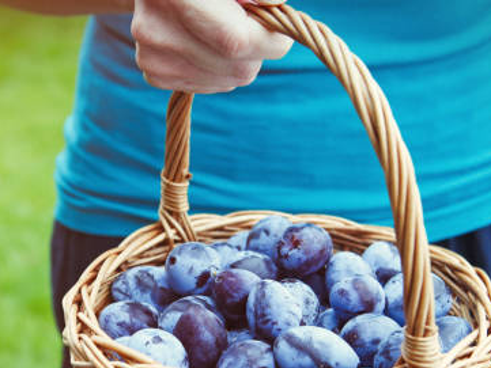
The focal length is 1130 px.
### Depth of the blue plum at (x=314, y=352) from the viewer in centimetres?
about 67.6 cm

